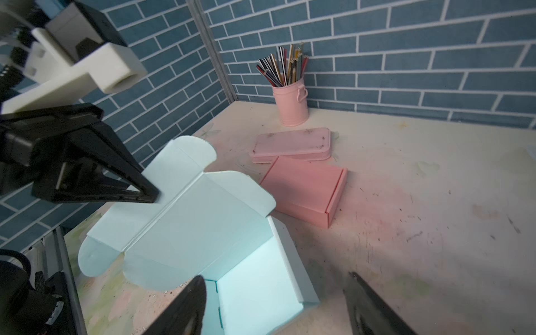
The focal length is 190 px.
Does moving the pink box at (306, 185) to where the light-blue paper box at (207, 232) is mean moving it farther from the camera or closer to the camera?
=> closer
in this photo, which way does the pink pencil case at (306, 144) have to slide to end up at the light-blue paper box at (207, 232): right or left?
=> left
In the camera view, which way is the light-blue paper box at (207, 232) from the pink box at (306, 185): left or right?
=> left
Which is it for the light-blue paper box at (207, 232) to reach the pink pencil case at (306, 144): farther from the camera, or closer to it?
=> farther
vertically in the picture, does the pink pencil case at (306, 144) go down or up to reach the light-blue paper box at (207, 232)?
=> down
